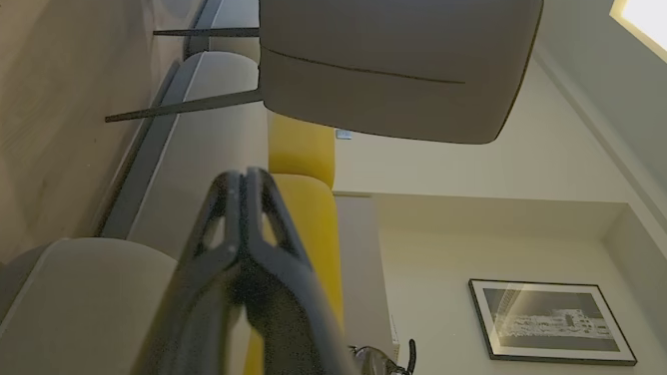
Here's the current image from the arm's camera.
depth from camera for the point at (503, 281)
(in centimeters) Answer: 307.2 centimeters
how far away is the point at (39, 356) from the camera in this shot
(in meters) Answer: 0.578 meters
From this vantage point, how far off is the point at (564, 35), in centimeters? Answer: 373.3 centimeters
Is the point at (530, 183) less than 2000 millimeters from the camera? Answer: no
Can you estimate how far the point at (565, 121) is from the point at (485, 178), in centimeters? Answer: 89.9 centimeters
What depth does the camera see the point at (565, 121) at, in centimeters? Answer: 358.5 centimeters
